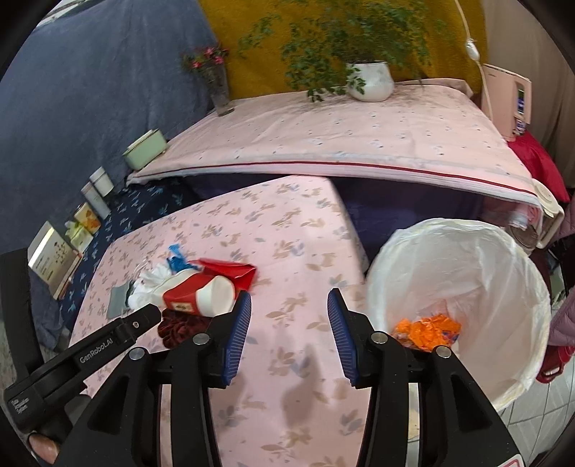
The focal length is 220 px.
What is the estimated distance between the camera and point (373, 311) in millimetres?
194

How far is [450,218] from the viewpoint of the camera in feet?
1.73

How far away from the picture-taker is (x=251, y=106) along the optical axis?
0.94m

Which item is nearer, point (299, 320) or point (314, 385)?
point (314, 385)

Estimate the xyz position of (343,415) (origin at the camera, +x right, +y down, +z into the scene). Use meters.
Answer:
(0.050, 0.161, 0.155)

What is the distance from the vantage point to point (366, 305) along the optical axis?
206mm

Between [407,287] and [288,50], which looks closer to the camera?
[407,287]

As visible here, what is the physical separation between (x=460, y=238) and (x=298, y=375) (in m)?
0.28

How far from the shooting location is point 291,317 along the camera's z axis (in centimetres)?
24.3

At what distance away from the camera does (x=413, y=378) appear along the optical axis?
2.48 inches

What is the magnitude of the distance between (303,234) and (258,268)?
0.08 m

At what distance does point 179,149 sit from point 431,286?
0.94 meters

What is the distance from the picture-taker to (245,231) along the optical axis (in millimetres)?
365

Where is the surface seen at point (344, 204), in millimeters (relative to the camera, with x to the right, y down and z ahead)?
(164, -110, 642)

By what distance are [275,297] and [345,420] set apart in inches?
6.50

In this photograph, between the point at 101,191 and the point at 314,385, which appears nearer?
the point at 314,385

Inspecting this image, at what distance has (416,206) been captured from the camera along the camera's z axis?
0.55 meters

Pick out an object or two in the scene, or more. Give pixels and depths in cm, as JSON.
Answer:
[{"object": "higher pink-covered table", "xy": [341, 133], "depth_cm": 45.2}, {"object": "white-lined trash bin", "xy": [464, 302], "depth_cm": 29.7}, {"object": "cup", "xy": [201, 295], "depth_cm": 23.1}, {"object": "potted plant", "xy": [370, 75], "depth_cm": 50.3}, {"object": "vase", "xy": [219, 93], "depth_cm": 92.1}]
